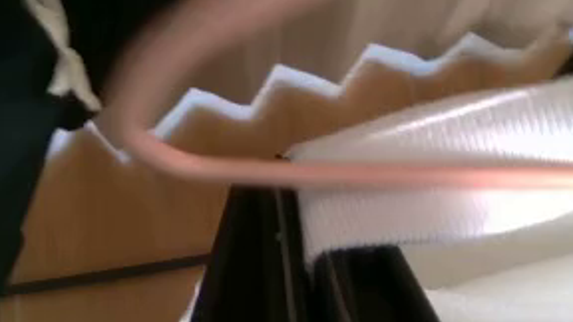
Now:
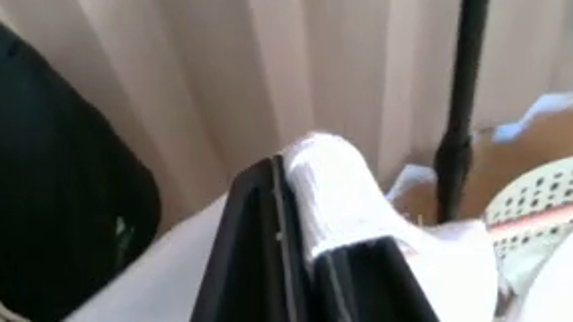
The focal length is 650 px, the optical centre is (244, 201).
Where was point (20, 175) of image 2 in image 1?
out of view
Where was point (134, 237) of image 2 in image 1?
out of view
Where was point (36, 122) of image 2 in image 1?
out of view
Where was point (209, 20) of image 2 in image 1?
out of view
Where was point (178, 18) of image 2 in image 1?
out of view
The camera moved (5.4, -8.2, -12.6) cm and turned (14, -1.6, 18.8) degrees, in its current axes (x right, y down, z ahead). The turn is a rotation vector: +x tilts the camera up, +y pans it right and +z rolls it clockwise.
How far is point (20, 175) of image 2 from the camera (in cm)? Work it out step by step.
In image 1: out of view, so can't triangulate
Depth by eye ~ 49.5 cm
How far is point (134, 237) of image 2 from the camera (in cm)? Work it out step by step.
In image 1: out of view, so can't triangulate
Depth by eye ~ 72.0 cm
